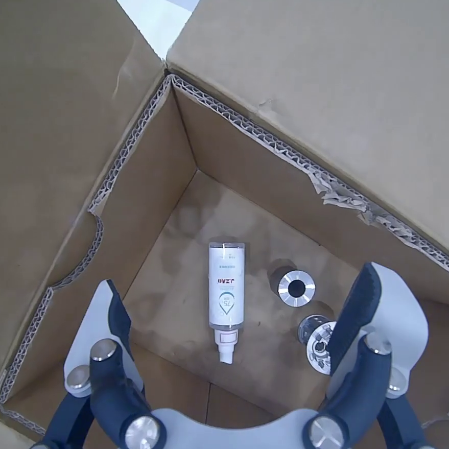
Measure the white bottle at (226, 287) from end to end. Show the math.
Real span ≈ 13.5 cm
Endpoints: (226, 242), (226, 363)
Span in the image = 363 − 242 = 121 px
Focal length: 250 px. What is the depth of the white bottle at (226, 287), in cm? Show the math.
Distance = focal length × real span / span in the image = 250 × 13.5 / 121 = 27.9 cm
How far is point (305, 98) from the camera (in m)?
0.151
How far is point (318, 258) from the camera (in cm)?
31.3
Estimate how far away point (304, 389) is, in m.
0.320
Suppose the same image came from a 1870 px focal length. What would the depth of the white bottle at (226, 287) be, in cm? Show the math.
Distance = focal length × real span / span in the image = 1870 × 13.5 / 121 = 208.6 cm
